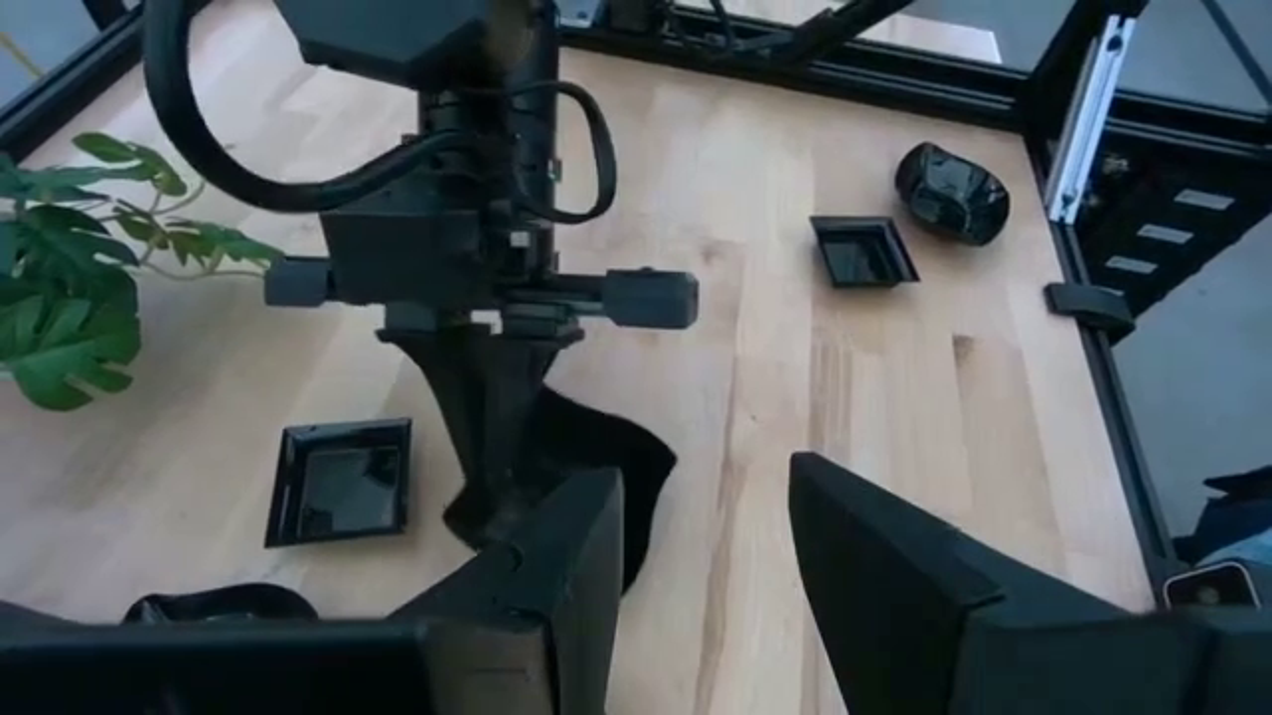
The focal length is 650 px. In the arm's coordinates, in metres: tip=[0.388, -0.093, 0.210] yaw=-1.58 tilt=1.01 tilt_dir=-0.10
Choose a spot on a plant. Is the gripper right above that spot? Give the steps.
Plant: at (72, 229)
Going straight down, the gripper lands at: (595, 704)
Error right in the image ≈ -0.253 m
Error up in the image ≈ 0.172 m
Image right, in the arm's axes = (cos(yaw), sin(yaw)) = (cos(-1.58), sin(-1.58)) = (-0.009, -1.000)
Image up, in the arm's axes = (-sin(yaw), cos(yaw)) = (1.000, -0.009)
Move = error right × image right + error up × image up = -0.253 × (-0.009, -1.000) + 0.172 × (1.000, -0.009) = (0.174, 0.251) m
Goal = tip + move = (0.388, -0.093) + (0.174, 0.251) = (0.562, 0.158) m
Length of the move = √(0.174² + 0.251²) = 0.305 m
Lined up (within 0.02 m)? 0.305 ≥ 0.02, so no
